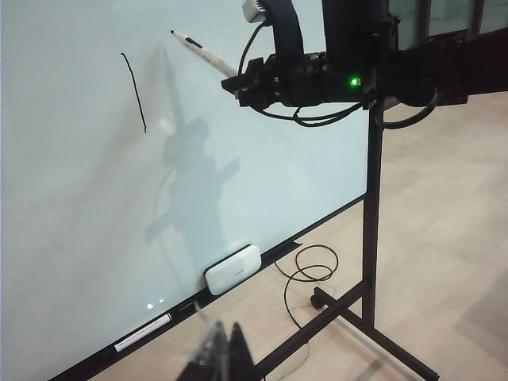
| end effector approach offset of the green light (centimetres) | 32.0 |
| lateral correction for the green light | right |
